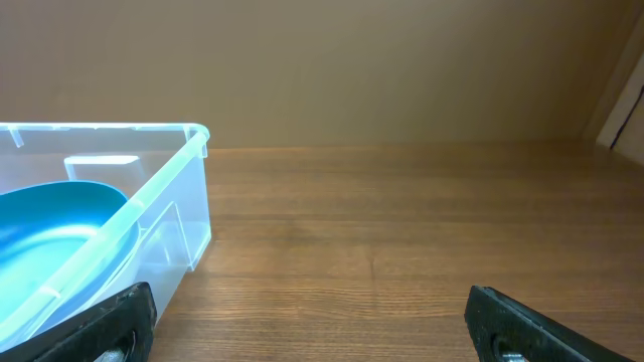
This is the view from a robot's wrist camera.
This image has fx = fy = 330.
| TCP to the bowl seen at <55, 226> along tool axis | 231 millimetres |
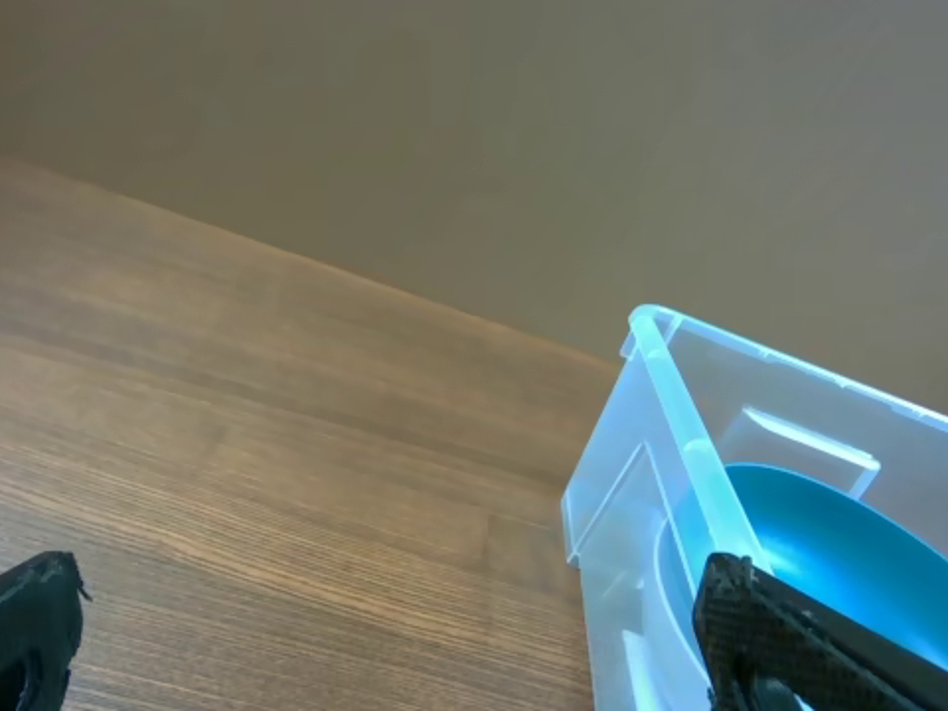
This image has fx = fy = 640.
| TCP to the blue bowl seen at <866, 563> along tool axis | 200 millimetres |
